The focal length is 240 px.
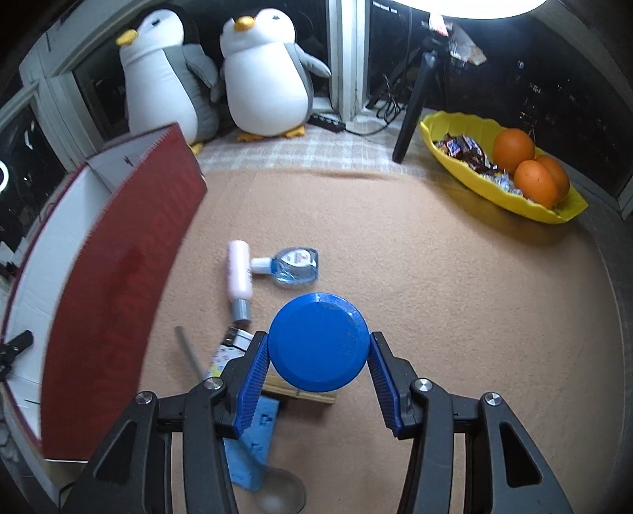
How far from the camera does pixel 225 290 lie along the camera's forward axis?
206 mm

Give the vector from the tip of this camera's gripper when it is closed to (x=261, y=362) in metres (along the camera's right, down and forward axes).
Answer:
(-0.026, 0.002, -0.028)

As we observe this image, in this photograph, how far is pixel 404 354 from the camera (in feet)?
0.566

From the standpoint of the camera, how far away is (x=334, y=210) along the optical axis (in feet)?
0.802

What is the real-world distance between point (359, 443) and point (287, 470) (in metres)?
0.056

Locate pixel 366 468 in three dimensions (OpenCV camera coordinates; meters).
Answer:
(0.034, 0.138, 0.132)

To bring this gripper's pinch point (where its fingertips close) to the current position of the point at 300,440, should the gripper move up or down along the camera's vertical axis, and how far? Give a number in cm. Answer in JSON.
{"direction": "down", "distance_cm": 8.1}

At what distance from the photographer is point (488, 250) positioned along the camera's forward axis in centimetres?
21.4

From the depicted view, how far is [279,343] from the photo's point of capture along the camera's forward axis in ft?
0.360

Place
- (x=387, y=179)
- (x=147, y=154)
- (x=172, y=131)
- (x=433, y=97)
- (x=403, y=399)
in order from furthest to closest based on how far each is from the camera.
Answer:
(x=433, y=97) > (x=387, y=179) > (x=172, y=131) > (x=147, y=154) > (x=403, y=399)

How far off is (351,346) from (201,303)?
0.493ft

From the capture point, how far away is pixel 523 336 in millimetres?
167

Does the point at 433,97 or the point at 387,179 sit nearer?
the point at 387,179

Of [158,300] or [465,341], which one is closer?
[465,341]

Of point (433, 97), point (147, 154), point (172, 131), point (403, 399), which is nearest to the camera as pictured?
point (403, 399)

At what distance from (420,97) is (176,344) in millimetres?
376

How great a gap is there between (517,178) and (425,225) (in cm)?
17.8

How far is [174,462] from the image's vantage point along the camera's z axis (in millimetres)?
130

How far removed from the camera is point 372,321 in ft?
0.614

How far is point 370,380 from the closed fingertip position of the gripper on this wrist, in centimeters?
6.6

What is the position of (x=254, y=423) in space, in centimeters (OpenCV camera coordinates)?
(-4.5, 10.5, 14.6)

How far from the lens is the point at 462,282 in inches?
7.81

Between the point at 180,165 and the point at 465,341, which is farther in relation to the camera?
the point at 180,165

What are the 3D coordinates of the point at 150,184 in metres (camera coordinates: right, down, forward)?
(-0.149, -0.081, 0.169)

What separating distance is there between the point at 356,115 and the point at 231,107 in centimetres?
20.7

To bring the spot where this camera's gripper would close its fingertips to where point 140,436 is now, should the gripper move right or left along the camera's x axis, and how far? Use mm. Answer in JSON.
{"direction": "left", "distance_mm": 55}
